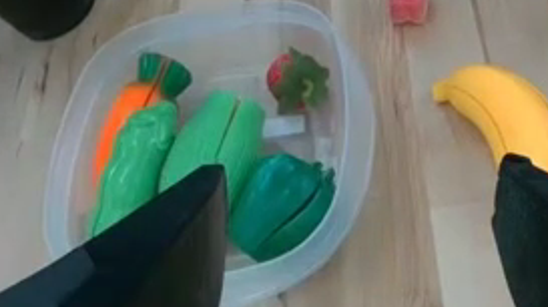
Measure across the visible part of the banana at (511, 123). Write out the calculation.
Physical size ≈ 3.6 cm
Edge pixels: (490, 144), (543, 94)
Size in pixels = √((543 - 490)² + (144 - 94)²) = 73 px
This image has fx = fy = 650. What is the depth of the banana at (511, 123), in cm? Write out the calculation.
Distance = focal length × physical size / size in pixels = 650 × 3.6 / 73 = 32.1 cm
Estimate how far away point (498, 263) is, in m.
0.31
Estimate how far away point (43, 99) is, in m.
0.45
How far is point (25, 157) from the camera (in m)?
0.43
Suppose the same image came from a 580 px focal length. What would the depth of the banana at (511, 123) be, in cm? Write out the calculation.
Distance = focal length × physical size / size in pixels = 580 × 3.6 / 73 = 28.6 cm
